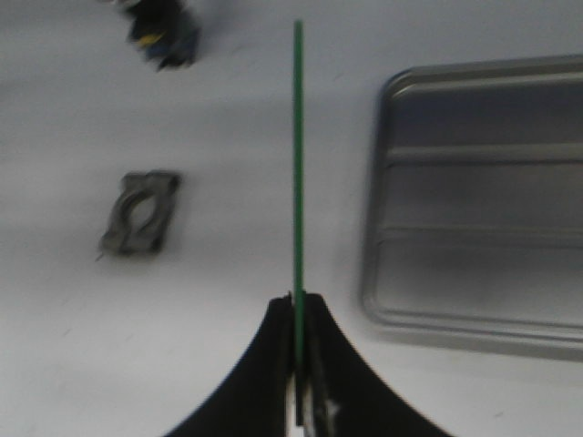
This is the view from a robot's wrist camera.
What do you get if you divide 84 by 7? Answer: 12
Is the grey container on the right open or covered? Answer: It looks open, with its inside showing.
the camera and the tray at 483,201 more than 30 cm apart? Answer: No.
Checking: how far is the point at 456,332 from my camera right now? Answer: It's 22.3 cm away.
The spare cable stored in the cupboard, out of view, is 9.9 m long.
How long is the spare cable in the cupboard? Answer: 9.9 m
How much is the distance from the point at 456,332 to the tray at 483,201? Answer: They're about 7.1 cm apart.
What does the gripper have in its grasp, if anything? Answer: A thin, green, upright strip
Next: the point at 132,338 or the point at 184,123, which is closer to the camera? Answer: It's the point at 132,338.
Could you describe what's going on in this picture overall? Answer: A dark gripper reaches in from the bottom of the view over a pale surface, with a thin green strip running up from it. A grey tray-like container sits on the right, and a small dark piece with a round opening lies on the left. Another dark object is partly visible at the top left, and the background is blurry.
